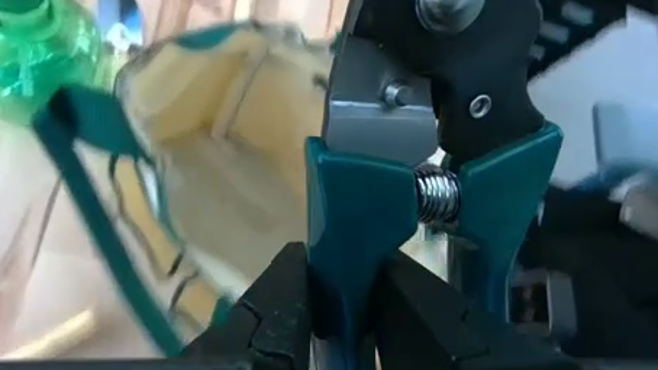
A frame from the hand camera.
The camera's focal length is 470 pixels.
How much distance separates the camera from the teal handle located at 338,243 (centimetres)? Leave out the unit. -> 9.0
Out of point 594,35 and the pruning shears located at 432,90, which is closer in? -> pruning shears located at 432,90
Depth estimate for point 644,256, please. Use centimetres. Leave out the unit. -> 68.5
